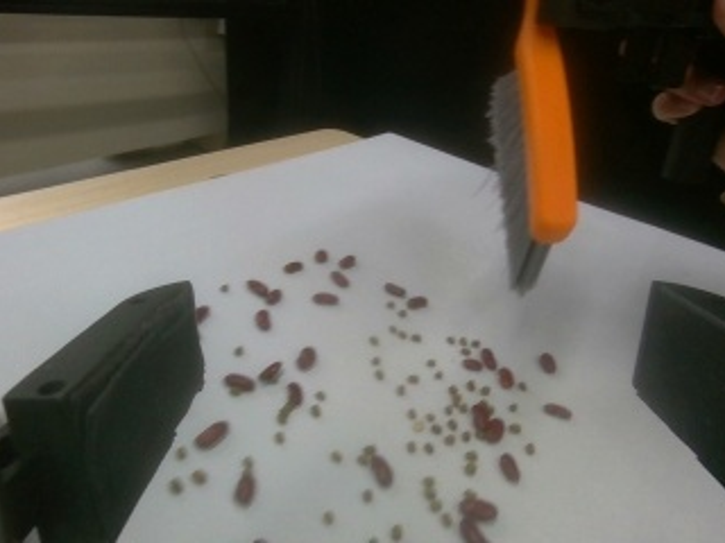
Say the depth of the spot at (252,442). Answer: Roughly 22.8 cm.
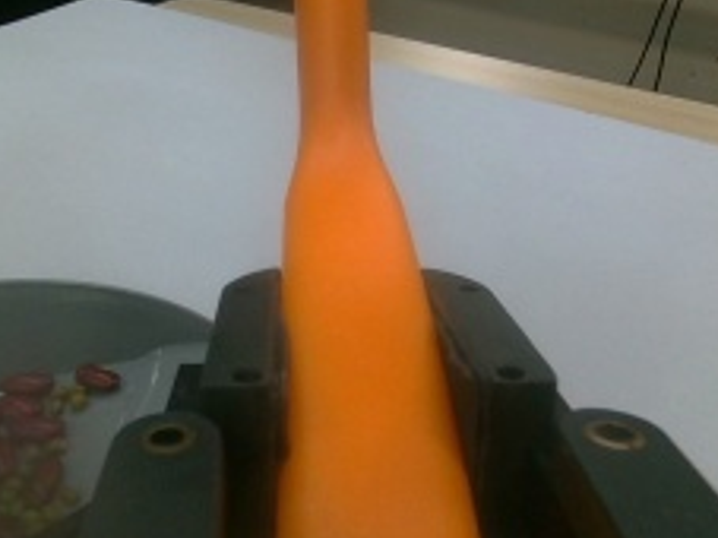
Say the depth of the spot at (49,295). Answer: Roughly 20.1 cm.
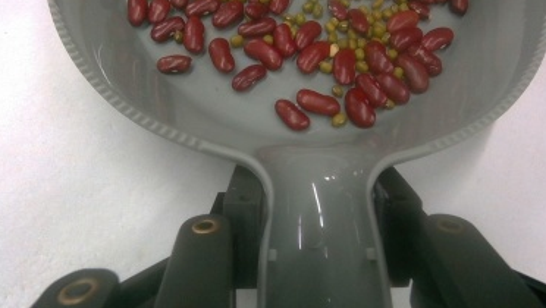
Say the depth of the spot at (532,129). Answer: Roughly 12.8 cm.
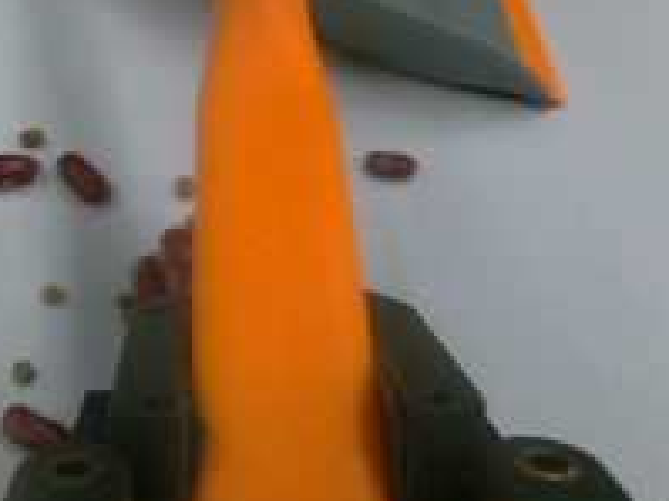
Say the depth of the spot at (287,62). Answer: Roughly 9.7 cm.
